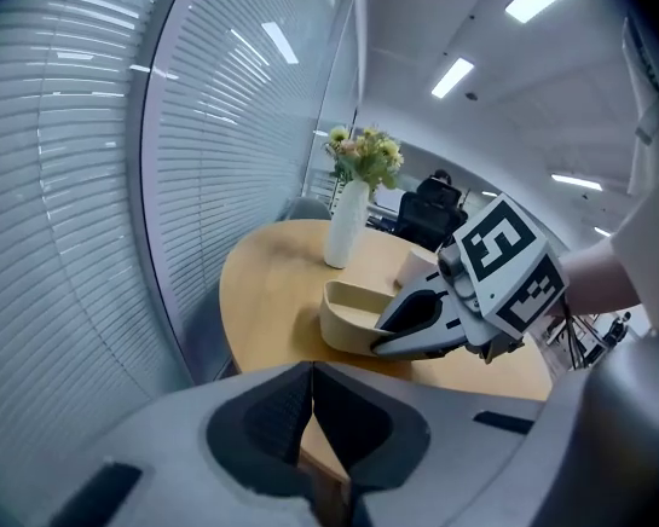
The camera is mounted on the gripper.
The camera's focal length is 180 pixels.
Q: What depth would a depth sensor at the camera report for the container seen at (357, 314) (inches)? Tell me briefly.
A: Depth: 11.4 inches.
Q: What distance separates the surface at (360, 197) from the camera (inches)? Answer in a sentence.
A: The surface at (360, 197) sits about 14.6 inches away.
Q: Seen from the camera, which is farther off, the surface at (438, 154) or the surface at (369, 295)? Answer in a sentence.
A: The surface at (438, 154) lies farther out.
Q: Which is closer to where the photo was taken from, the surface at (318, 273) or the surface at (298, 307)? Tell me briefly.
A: Looks like the surface at (298, 307).
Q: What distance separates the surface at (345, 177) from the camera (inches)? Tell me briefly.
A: Approximately 14.5 inches.
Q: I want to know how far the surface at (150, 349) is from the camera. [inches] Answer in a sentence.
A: I'd estimate 12.4 inches.
